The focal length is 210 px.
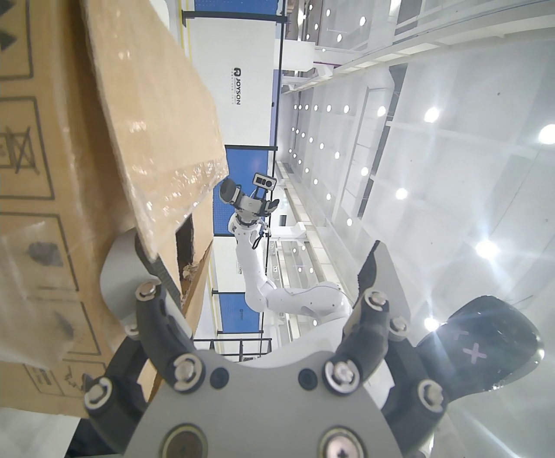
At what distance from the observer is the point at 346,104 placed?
5645 millimetres

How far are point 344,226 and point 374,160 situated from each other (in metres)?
2.022

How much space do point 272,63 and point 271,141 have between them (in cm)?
88.3

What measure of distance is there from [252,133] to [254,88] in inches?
20.45

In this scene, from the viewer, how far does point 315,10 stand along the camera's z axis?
5.173m

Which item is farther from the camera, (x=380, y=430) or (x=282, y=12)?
(x=282, y=12)

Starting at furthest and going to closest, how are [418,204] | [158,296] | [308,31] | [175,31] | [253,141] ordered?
1. [308,31]
2. [418,204]
3. [253,141]
4. [175,31]
5. [158,296]

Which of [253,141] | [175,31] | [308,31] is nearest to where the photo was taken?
[175,31]

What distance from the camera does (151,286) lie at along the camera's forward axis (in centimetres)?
8.4

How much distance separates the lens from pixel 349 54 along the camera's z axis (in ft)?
15.177

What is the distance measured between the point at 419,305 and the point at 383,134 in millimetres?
3854

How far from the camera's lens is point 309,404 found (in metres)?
0.052

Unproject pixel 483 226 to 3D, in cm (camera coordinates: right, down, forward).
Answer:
(342.7, -9.4, 304.1)

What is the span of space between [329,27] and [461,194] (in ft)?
18.266

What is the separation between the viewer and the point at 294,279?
21.695 feet

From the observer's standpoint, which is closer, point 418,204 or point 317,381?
point 317,381

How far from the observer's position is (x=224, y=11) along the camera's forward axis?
2.066 metres

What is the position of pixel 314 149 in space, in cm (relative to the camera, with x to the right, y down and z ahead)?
(169.0, -287.7, 713.7)

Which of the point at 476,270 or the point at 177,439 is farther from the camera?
the point at 476,270

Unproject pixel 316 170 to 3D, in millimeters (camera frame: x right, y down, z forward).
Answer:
(1787, -2164, 7187)

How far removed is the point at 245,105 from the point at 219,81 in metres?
0.391

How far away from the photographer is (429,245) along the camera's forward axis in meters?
3.926

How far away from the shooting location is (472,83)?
2.932 meters
